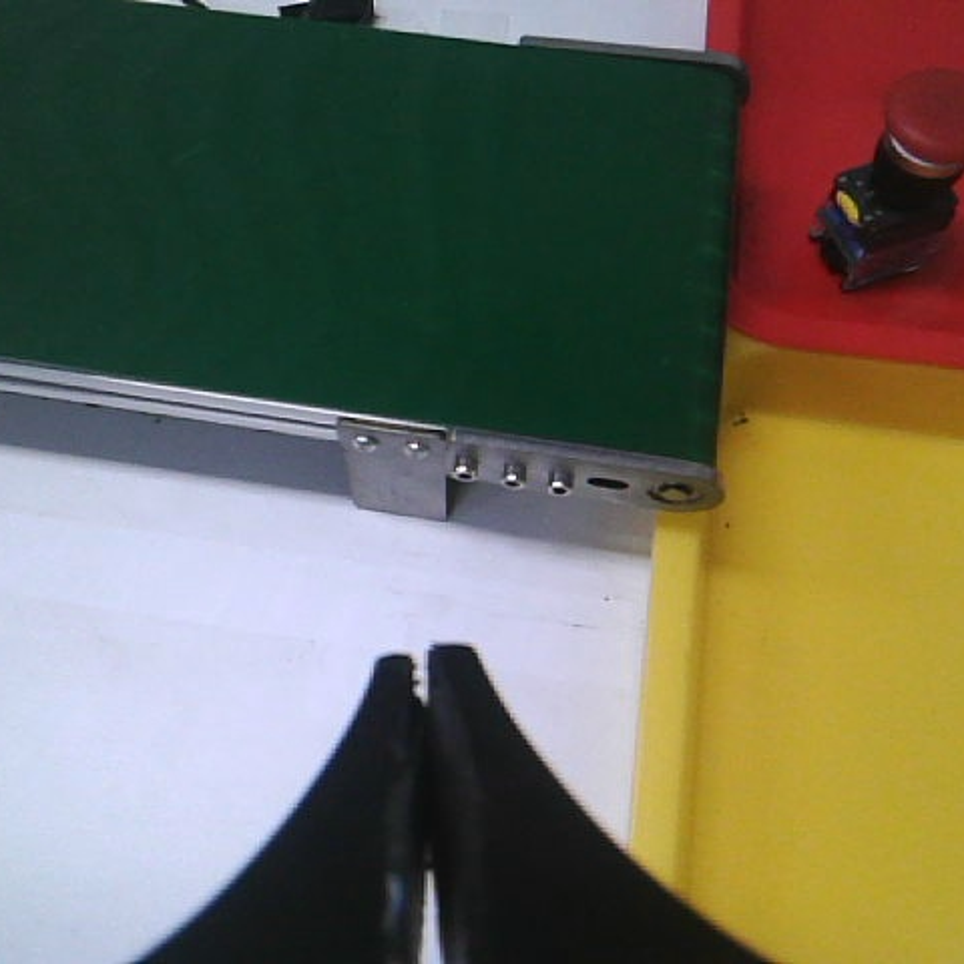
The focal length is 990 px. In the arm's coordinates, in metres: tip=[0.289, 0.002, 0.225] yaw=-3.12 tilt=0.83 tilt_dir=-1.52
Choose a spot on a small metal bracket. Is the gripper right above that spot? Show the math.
Small metal bracket: pixel (398, 462)
Where the gripper would land: (469, 873)
Offset right in the picture ~ -0.017 m
Offset up in the picture ~ 0.113 m
Picture right, in the arm's axes = (cos(yaw), sin(yaw)) = (cos(-3.12), sin(-3.12)) = (-1.000, -0.022)
Picture up, in the arm's axes = (-sin(yaw), cos(yaw)) = (0.022, -1.000)
Move = offset right * picture right + offset up * picture up = -0.017 * (-1.000, -0.022) + 0.113 * (0.022, -1.000) = (0.019, -0.113) m
Target = tip + move = (0.289, 0.002) + (0.019, -0.113) = (0.308, -0.111) m
Distance to move = sqrt(0.019**2 + (-0.113)**2) = 0.115 m
Lined up (within 0.02 m)? 0.115 >= 0.02, so no
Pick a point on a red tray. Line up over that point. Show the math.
Red tray: pixel (822, 59)
Where the gripper would land: (469, 873)
Offset right in the picture ~ 0.162 m
Offset up in the picture ~ 0.318 m
Picture right, in the arm's axes = (cos(yaw), sin(yaw)) = (cos(-3.12), sin(-3.12)) = (-1.000, -0.022)
Picture up, in the arm's axes = (-sin(yaw), cos(yaw)) = (0.022, -1.000)
Move = offset right * picture right + offset up * picture up = 0.162 * (-1.000, -0.022) + 0.318 * (0.022, -1.000) = (-0.155, -0.322) m
Target = tip + move = (0.289, 0.002) + (-0.155, -0.322) = (0.134, -0.320) m
Distance to move = sqrt((-0.155)**2 + (-0.322)**2) = 0.357 m
Lined up before the move (within 0.02 m)? 0.357 >= 0.02, so no
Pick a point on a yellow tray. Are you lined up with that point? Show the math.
Yellow tray: pixel (854, 768)
Where the gripper would land: (469, 873)
Offset right in the picture ~ 0.120 m
Offset up in the picture ~ 0.028 m
Picture right, in the arm's axes = (cos(yaw), sin(yaw)) = (cos(-3.12), sin(-3.12)) = (-1.000, -0.022)
Picture up, in the arm's axes = (-sin(yaw), cos(yaw)) = (0.022, -1.000)
Move = offset right * picture right + offset up * picture up = 0.120 * (-1.000, -0.022) + 0.028 * (0.022, -1.000) = (-0.119, -0.031) m
Target = tip + move = (0.289, 0.002) + (-0.119, -0.031) = (0.170, -0.029) m
Distance to move = sqrt((-0.119)**2 + (-0.031)**2) = 0.123 m
Lined up (within 0.02 m)? 0.123 >= 0.02, so no
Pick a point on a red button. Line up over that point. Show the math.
Red button: pixel (948, 115)
Where the gripper would land: (469, 873)
Offset right in the picture ~ 0.159 m
Offset up in the picture ~ 0.211 m
Picture right, in the arm's axes = (cos(yaw), sin(yaw)) = (cos(-3.12), sin(-3.12)) = (-1.000, -0.022)
Picture up, in the arm's axes = (-sin(yaw), cos(yaw)) = (0.022, -1.000)
Move = offset right * picture right + offset up * picture up = 0.159 * (-1.000, -0.022) + 0.211 * (0.022, -1.000) = (-0.154, -0.214) m
Target = tip + move = (0.289, 0.002) + (-0.154, -0.214) = (0.135, -0.212) m
Distance to move = sqrt((-0.154)**2 + (-0.214)**2) = 0.264 m
Lined up before the move (within 0.02 m)? 0.264 >= 0.02, so no
